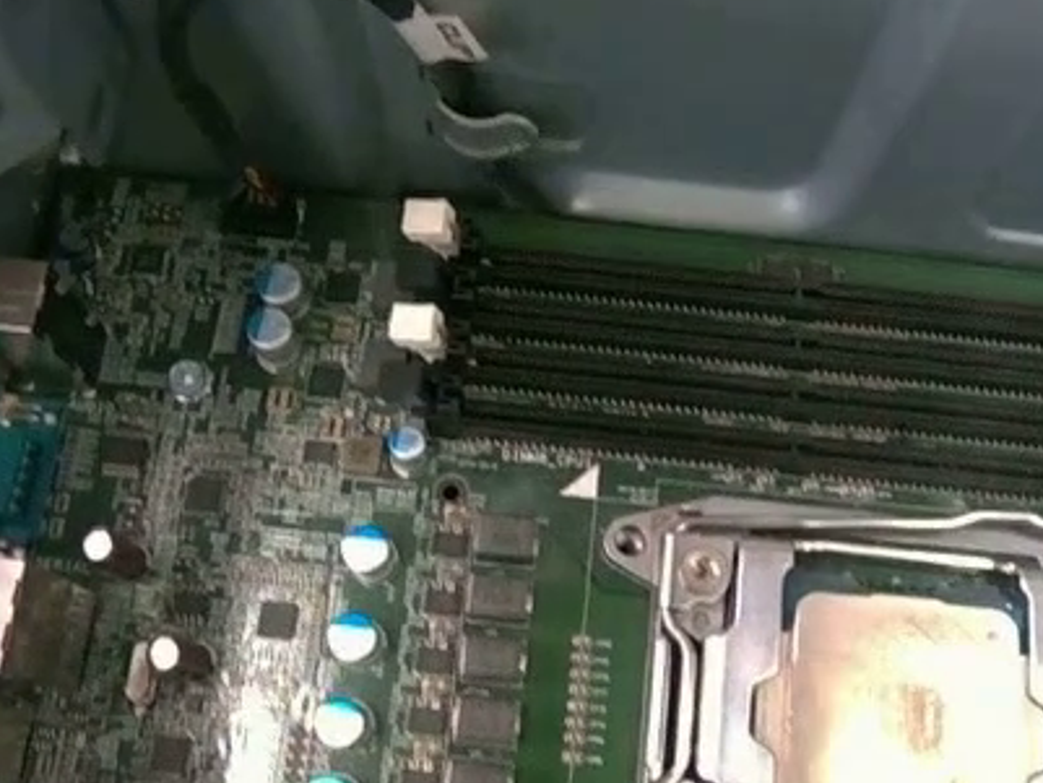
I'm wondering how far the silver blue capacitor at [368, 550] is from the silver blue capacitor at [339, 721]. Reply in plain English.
The distance from the silver blue capacitor at [339, 721] to the silver blue capacitor at [368, 550] is 28 millimetres.

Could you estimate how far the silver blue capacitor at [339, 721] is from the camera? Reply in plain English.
The photo places the silver blue capacitor at [339, 721] at a depth of 164 millimetres.

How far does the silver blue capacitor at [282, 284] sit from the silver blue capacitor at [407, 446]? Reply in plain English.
The vector from the silver blue capacitor at [407, 446] to the silver blue capacitor at [282, 284] has a length of 38 millimetres.

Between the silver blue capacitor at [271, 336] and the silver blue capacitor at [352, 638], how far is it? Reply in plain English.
distance from the silver blue capacitor at [352, 638] to the silver blue capacitor at [271, 336] is roughly 56 millimetres

